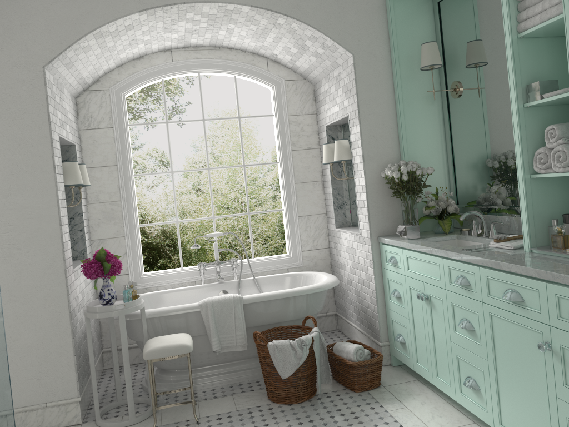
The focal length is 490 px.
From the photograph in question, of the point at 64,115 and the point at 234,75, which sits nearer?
the point at 64,115

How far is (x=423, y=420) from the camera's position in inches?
131

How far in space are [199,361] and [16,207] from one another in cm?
195

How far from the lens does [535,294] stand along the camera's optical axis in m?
2.47

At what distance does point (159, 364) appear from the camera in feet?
14.0

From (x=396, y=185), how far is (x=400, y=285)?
820 mm

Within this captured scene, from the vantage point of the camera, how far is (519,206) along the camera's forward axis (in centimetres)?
358

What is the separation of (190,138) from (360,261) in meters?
6.42

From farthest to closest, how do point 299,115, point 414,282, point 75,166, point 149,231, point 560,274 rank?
point 149,231 → point 299,115 → point 75,166 → point 414,282 → point 560,274

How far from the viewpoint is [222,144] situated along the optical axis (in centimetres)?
1033

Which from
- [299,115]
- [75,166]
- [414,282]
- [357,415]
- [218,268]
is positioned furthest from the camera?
[299,115]

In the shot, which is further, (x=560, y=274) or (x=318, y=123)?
(x=318, y=123)

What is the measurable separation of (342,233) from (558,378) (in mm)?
2797

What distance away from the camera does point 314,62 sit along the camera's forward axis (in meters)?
4.89

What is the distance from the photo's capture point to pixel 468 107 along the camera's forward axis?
13.3 feet

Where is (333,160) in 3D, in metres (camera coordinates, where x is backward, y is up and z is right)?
(-4.95, 0.32, 0.49)

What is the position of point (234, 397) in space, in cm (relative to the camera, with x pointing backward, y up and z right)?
(-399, -166, -41)

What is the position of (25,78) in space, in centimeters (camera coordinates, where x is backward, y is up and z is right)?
(-372, 87, -196)

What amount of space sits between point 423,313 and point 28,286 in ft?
9.75

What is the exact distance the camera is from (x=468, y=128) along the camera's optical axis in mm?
4090

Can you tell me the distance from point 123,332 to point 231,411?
102cm

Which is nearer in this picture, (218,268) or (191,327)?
(191,327)

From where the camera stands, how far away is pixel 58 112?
159 inches
